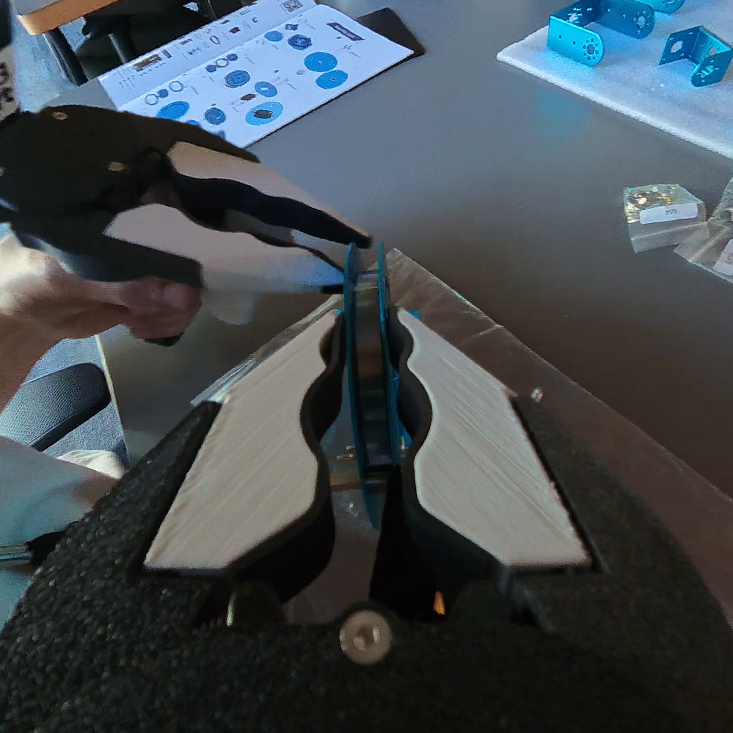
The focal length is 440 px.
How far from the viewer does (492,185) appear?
0.329 m

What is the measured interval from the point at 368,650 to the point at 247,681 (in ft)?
0.045

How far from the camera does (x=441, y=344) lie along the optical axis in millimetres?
113

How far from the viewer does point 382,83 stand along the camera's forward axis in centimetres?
43.5

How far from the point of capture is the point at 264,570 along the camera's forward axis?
0.067 meters

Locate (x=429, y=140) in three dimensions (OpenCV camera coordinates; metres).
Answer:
(0.054, -0.194, 0.372)

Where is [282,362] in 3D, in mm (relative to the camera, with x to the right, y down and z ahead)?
(-21, -1, 107)

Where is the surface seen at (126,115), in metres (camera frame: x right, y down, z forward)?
(-0.113, -0.118, 0.206)

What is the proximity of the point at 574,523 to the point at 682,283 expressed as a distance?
251 mm

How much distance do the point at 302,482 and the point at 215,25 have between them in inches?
28.17

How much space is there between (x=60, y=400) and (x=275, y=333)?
0.306 meters

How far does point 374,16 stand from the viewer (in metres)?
0.510

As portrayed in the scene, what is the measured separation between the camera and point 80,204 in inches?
6.94

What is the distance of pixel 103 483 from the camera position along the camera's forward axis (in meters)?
0.253

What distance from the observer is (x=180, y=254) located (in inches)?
6.93

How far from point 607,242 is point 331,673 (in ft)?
0.996

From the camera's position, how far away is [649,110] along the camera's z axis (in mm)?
330
